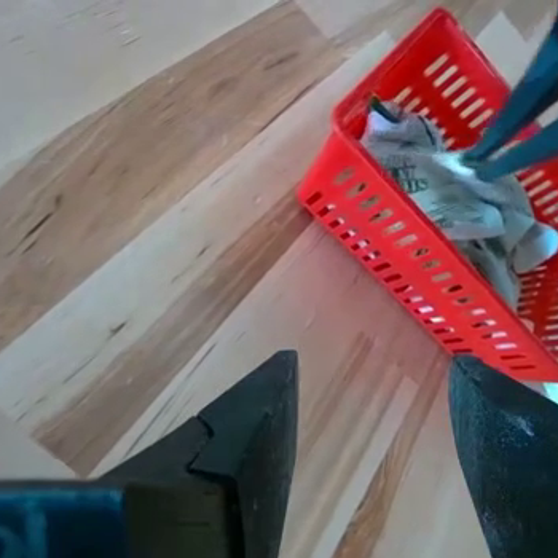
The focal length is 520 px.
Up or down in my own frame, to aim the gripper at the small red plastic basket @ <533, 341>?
down

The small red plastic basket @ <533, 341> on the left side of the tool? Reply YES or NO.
NO

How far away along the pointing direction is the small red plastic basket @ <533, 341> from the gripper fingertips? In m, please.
roughly 0.089 meters

